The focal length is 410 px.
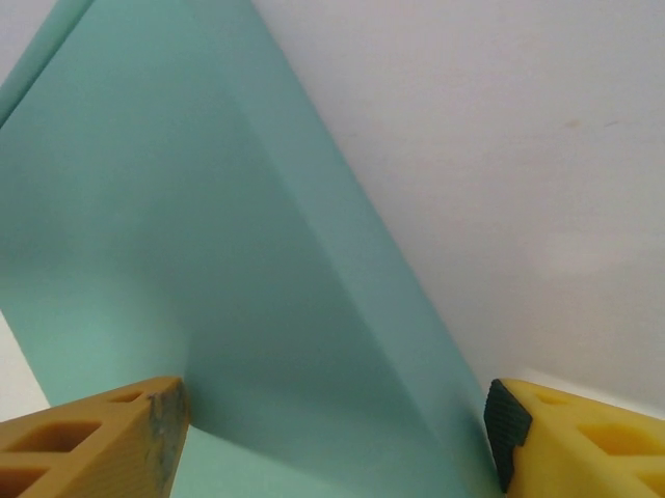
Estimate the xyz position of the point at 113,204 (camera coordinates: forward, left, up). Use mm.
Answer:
(106, 58, 12)

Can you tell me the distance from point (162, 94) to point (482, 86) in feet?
0.25

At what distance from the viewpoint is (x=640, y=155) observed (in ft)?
0.28

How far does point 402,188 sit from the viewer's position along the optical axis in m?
0.11

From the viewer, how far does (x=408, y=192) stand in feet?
0.35

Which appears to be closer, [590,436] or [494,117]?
[590,436]

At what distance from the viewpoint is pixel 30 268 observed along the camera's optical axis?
12.3 cm

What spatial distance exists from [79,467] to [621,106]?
11.9 cm

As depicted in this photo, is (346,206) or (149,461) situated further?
(346,206)

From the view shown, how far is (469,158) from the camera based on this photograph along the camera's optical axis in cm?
9.9

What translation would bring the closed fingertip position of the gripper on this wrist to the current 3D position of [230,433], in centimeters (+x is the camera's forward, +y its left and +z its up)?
(0.8, 2.7, -1.1)

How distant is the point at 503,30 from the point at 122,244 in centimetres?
10.7

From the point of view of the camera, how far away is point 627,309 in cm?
9.1

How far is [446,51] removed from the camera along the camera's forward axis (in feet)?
0.32

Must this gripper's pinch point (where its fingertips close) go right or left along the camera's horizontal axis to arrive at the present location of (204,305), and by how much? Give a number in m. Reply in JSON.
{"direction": "left", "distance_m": 0.033}

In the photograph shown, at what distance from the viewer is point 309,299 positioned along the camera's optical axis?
0.09m

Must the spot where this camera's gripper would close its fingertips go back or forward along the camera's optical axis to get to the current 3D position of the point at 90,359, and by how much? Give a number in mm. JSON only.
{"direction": "forward", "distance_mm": 25}

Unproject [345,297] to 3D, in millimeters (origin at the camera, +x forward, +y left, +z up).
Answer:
(86, -2, -10)

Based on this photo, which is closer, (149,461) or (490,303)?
(149,461)

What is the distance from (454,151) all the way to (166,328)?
86 millimetres

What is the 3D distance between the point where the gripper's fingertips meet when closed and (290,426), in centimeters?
1.3

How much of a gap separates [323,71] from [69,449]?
10.3cm

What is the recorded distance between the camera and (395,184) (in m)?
0.11

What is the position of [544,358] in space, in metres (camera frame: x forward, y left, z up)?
(0.100, -0.052, -0.027)
